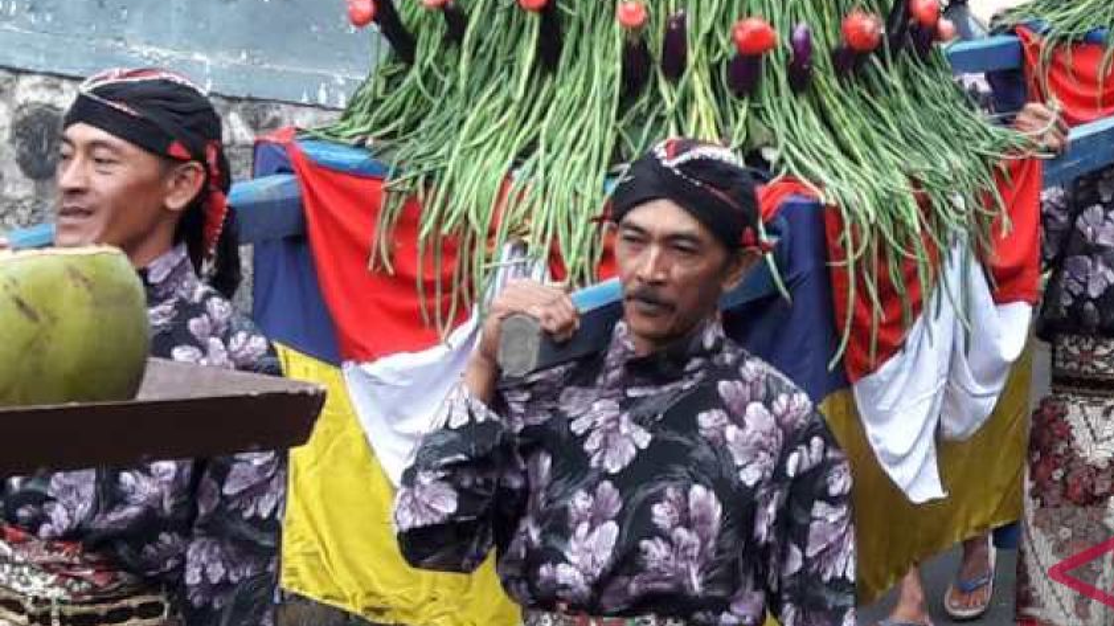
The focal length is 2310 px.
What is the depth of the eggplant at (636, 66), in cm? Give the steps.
Endpoints: (636, 30), (635, 100)
Real size: about 13.1 cm
Size in the image = sqrt((636 - 635)^2 + (100 - 30)^2) = 70 px
Depth = focal length * real size / size in the image = 2310 * 13.1 / 70 = 432.3 cm
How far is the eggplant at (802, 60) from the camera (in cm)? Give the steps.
Endpoints: (803, 22), (797, 90)
Real size: about 12.8 cm
Size in the image = sqrt((803 - 797)^2 + (90 - 22)^2) = 68 px
Depth = focal length * real size / size in the image = 2310 * 12.8 / 68 = 434.8 cm
